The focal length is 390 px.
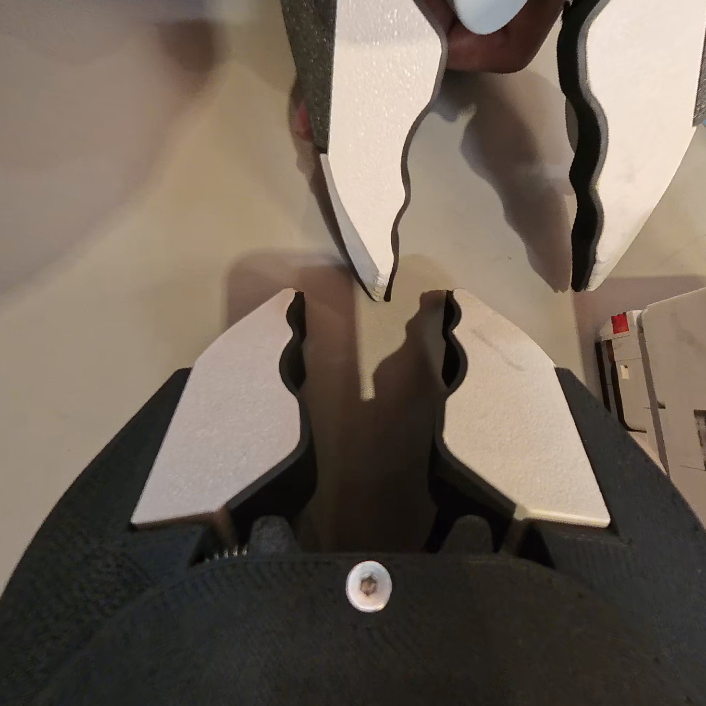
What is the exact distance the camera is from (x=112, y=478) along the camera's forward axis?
7.3 centimetres

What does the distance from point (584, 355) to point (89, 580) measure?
0.507 feet

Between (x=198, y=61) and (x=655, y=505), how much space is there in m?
0.21

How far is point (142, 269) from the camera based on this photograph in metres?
0.15

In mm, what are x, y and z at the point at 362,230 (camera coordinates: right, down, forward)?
(4, -39, 117)

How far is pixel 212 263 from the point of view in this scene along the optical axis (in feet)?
0.49

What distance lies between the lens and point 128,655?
4.9cm

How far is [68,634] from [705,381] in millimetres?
140

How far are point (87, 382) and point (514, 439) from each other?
0.14 metres

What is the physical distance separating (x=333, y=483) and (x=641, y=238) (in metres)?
0.16

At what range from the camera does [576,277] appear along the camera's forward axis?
5.13 inches

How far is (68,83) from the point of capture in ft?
0.52

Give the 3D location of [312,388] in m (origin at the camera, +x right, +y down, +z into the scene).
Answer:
(-0.014, 0.012, 0.144)

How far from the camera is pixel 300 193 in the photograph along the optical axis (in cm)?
15.2

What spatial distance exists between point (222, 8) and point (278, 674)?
0.23 m

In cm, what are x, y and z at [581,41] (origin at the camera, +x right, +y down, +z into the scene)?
(5.4, -7.4, 8.1)

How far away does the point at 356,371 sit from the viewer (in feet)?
0.47

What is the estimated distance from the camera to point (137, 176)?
0.15 m
